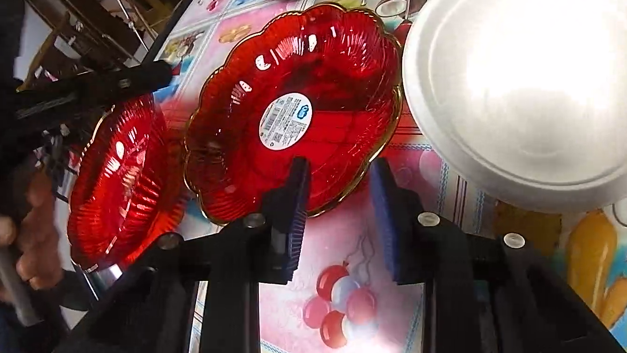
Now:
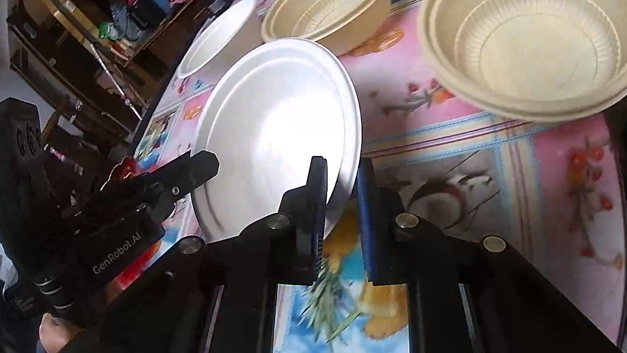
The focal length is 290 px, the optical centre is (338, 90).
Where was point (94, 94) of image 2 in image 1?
[96, 17]
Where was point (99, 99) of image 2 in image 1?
[101, 21]
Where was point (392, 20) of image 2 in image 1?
out of view
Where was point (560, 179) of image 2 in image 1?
out of view
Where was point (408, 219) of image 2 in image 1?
on the gripper
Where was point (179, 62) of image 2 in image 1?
out of view
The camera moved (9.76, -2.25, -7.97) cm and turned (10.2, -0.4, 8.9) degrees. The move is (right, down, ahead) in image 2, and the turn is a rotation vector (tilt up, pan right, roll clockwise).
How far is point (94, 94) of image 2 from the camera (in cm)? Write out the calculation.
Match in image 1: (96, 17)
Lens distortion: too large to triangulate
Depth ≈ 273.8 cm
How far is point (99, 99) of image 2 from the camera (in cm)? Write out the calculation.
Match in image 1: (101, 21)
Lens distortion: too large to triangulate
Depth ≈ 277.3 cm
